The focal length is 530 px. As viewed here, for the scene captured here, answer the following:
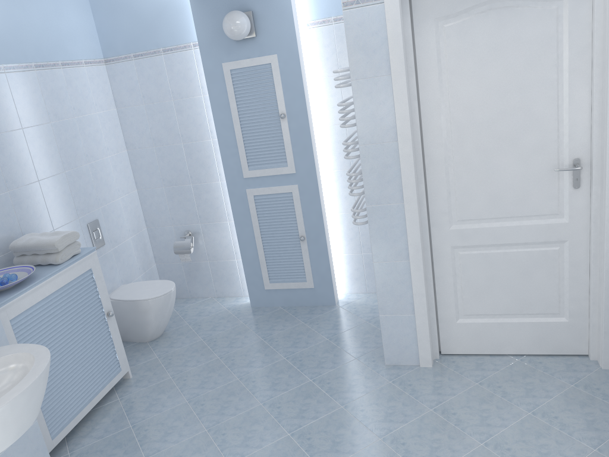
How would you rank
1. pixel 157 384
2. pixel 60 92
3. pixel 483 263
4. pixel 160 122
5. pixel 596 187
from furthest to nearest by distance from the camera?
pixel 160 122, pixel 60 92, pixel 157 384, pixel 483 263, pixel 596 187

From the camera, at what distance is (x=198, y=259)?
4.45 m

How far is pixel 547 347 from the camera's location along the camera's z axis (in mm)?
2996

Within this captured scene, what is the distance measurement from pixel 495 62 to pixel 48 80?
9.15 feet

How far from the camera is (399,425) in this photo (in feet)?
8.70

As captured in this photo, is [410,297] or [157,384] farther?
[157,384]

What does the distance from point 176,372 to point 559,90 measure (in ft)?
9.11

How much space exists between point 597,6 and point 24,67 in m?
3.21

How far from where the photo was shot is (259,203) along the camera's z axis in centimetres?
391

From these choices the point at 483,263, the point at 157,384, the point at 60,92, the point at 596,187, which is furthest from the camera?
the point at 60,92

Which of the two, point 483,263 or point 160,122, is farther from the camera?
point 160,122

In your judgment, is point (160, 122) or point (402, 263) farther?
point (160, 122)

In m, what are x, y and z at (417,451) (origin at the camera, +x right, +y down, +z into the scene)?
(0.53, 1.04, 2.46)

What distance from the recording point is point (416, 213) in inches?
110

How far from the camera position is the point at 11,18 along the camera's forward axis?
3231 millimetres

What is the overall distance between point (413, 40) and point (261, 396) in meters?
2.12

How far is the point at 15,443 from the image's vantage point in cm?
245

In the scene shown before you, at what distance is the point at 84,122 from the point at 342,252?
6.97 feet

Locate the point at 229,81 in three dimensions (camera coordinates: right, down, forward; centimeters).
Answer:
(-52, -102, 366)

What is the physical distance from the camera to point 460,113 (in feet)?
8.88

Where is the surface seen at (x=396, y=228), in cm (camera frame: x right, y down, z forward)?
(50, 0, 287)

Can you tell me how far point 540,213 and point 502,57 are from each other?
2.71ft

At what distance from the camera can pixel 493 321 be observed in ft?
9.94
